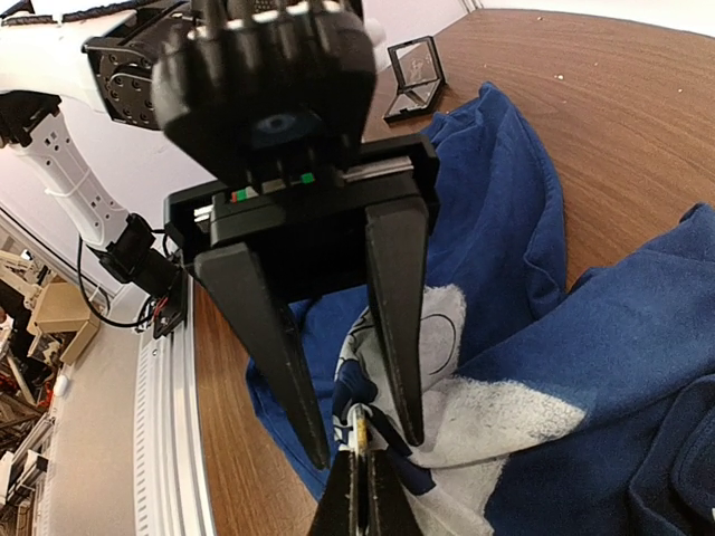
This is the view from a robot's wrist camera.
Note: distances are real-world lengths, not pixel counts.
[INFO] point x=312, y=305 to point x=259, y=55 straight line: 288 millimeters
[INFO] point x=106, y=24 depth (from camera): 154 millimeters
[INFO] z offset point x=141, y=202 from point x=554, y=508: 533 millimeters
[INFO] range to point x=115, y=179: 602 millimeters
